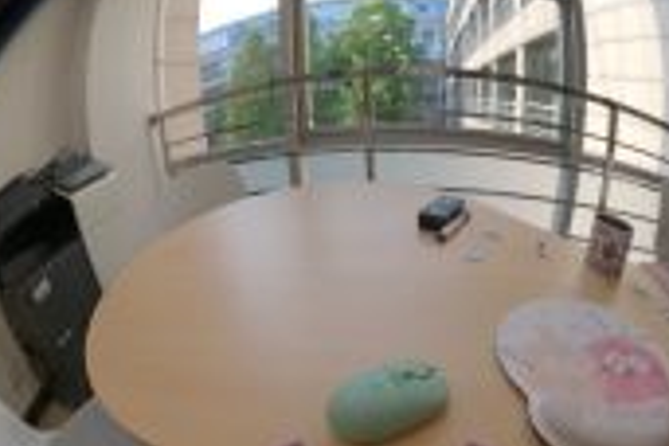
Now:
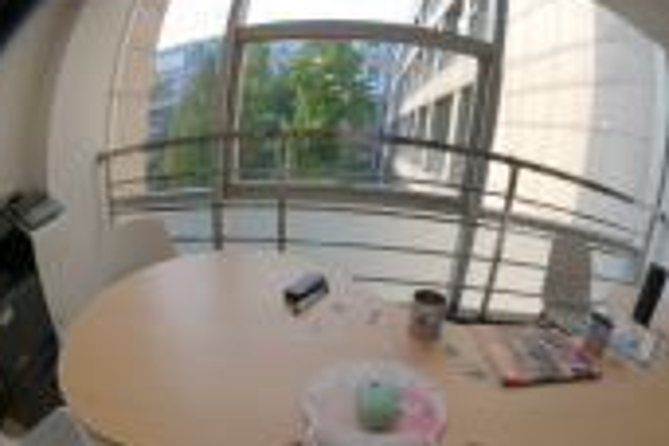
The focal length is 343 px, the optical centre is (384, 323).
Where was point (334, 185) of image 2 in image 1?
[423, 127]
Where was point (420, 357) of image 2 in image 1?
[616, 298]
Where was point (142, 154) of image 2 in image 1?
[201, 110]
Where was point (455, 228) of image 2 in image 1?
[557, 172]
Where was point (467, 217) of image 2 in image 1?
[569, 160]
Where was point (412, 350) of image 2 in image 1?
[602, 288]
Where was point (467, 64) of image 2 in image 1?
[547, 6]
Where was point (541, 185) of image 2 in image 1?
[638, 131]
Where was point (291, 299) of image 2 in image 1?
[427, 225]
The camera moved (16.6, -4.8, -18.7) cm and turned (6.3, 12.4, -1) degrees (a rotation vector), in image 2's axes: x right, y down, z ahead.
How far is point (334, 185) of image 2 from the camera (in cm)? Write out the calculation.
Match in image 1: (423, 127)
Lens distortion: too large to triangulate
Depth by eye ≈ 185.3 cm
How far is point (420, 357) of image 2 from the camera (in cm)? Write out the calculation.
Match in image 1: (616, 298)
Lens distortion: too large to triangulate
Depth by eye ≈ 65.5 cm
